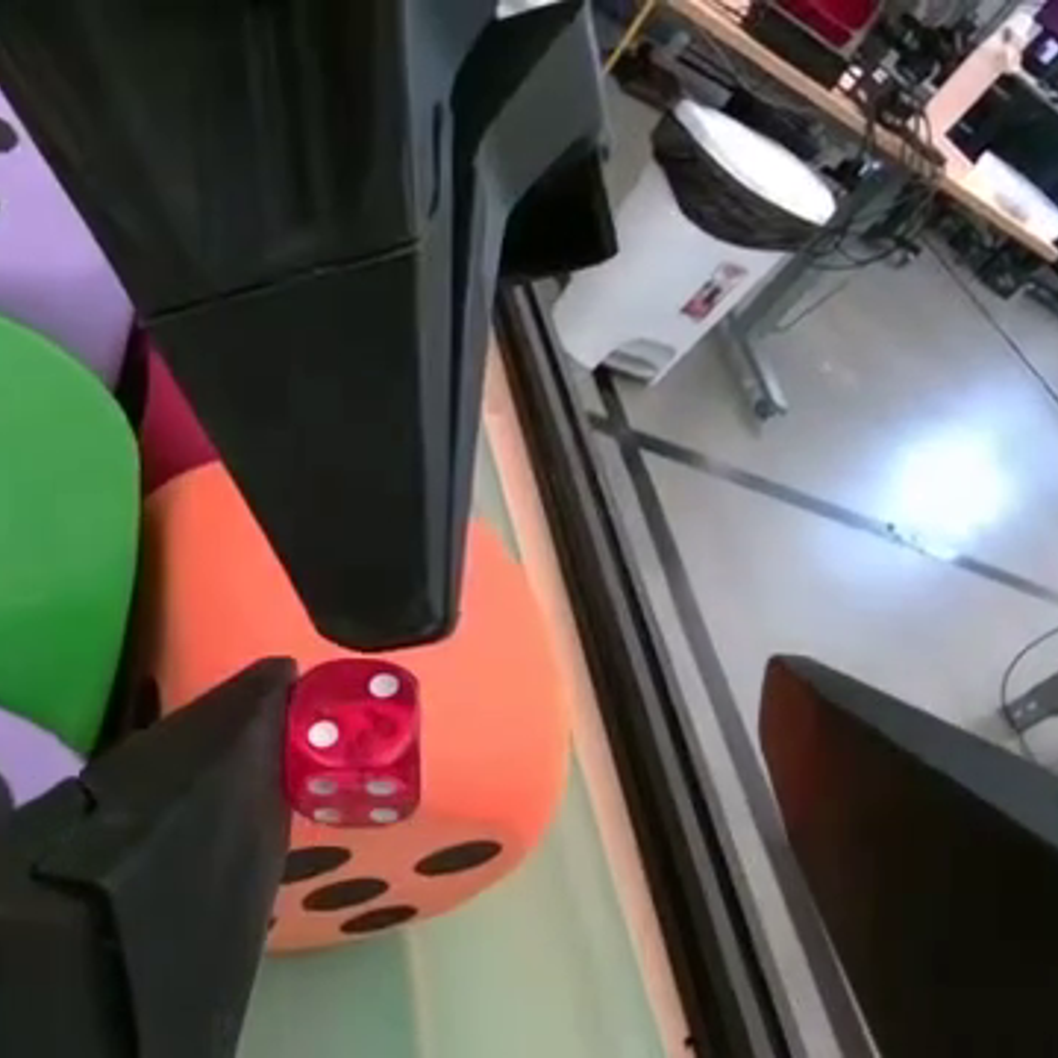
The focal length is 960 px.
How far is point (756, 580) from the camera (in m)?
2.042
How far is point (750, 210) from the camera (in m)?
1.938
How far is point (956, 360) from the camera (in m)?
3.895
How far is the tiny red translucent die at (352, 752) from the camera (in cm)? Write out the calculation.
Real size ≈ 1.8 cm
Edge pixels: (352, 659), (352, 824)
Size in pixels = 824 − 659 = 165 px
Distance from the camera = focal length × real size ÷ size in pixels = 960 × 1.8 ÷ 165 = 10.5 cm
